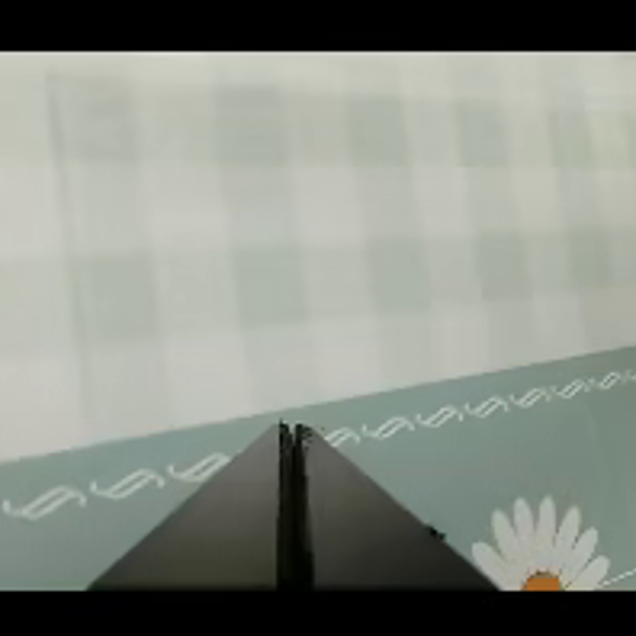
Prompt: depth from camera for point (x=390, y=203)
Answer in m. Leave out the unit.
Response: 0.429

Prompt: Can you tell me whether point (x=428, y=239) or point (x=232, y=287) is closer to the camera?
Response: point (x=232, y=287)

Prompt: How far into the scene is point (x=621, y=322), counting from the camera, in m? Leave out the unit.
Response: 0.514

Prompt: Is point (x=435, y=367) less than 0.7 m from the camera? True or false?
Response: True

